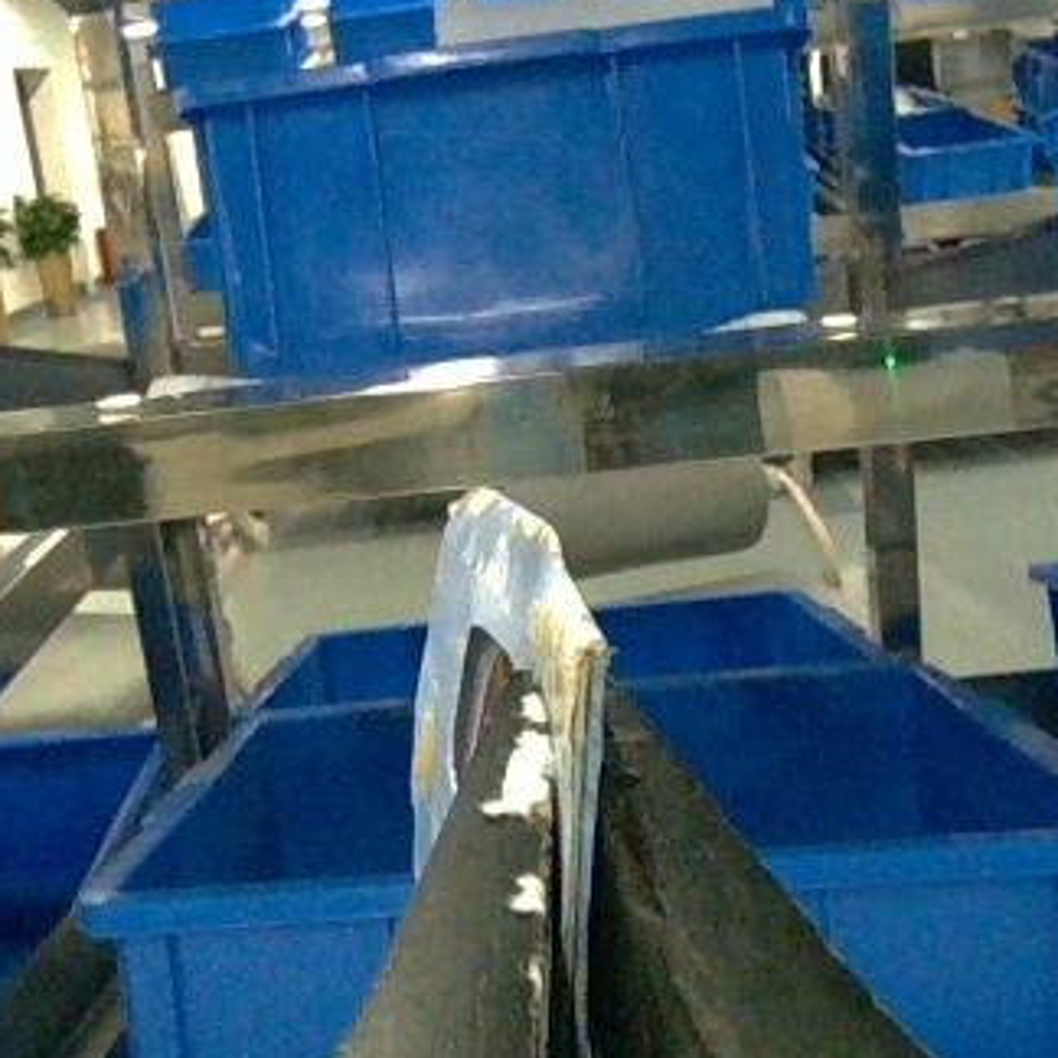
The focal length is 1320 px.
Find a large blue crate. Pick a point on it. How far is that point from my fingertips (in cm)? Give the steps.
Where the fingertips would meet: pixel (558, 717), depth ≈ 10.0 cm
Large blue crate: pixel (589, 184), depth ≈ 71.9 cm
Ahead = object depth − fingertip depth = 71.9 − 10.0 = 61.9 cm
Right of the fingertips ≈ 7.0 cm
Down from the fingertips ≈ -15.1 cm
Distance = √(ahead² + right² + down²) = √(61.9² + 7.0² + (-15.1)²) = 64.1 cm
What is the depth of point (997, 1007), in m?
0.55
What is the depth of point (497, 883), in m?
0.07
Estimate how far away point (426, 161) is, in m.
0.73
